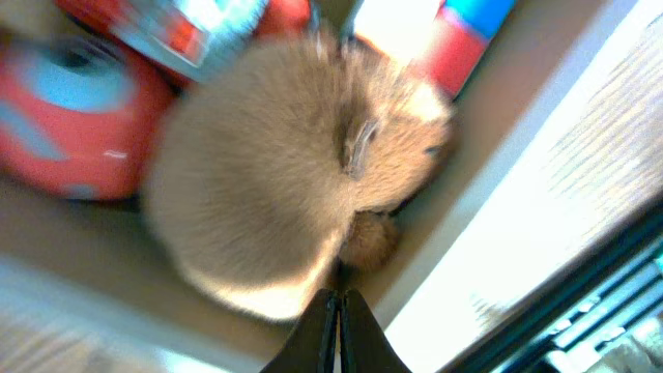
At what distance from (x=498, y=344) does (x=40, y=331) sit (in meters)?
0.296

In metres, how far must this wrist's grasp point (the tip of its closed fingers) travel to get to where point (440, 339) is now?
0.181

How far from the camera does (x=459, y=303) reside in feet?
0.765

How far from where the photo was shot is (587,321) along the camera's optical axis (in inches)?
9.42

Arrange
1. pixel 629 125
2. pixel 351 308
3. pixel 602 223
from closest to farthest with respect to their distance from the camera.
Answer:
pixel 351 308 < pixel 629 125 < pixel 602 223

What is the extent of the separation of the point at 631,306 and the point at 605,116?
14.0 centimetres

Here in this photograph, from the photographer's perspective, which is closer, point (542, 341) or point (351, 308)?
point (351, 308)

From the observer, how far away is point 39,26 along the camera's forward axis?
0.141 meters

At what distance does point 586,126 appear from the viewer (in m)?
0.208

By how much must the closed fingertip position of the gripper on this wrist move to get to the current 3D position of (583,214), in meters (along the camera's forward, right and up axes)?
(0.133, 0.172, 0.015)

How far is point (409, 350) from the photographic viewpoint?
0.238 metres

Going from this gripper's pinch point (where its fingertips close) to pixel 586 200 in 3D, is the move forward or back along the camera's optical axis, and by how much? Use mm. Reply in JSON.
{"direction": "forward", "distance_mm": 130}

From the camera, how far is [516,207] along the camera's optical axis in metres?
0.218

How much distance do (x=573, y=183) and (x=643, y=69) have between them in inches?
3.05

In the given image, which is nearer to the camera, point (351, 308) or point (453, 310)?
point (351, 308)

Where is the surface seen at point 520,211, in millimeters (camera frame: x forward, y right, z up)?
(219, 122, -16)

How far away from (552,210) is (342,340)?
0.212 m

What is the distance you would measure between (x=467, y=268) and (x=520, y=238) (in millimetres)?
41

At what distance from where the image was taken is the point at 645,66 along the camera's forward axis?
0.662 ft

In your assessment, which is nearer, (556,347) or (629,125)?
(629,125)

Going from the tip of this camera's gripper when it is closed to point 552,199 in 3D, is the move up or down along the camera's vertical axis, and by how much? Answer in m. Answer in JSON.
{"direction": "up", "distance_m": 0.026}

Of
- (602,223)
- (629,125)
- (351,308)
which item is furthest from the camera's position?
(602,223)

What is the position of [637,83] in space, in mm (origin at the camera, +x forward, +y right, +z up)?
(204, 186, 64)

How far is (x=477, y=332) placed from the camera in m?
0.244

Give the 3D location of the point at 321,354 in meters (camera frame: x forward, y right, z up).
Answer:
(0.062, -0.002, -0.031)

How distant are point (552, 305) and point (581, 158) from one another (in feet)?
0.352

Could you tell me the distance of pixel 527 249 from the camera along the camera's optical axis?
0.752ft
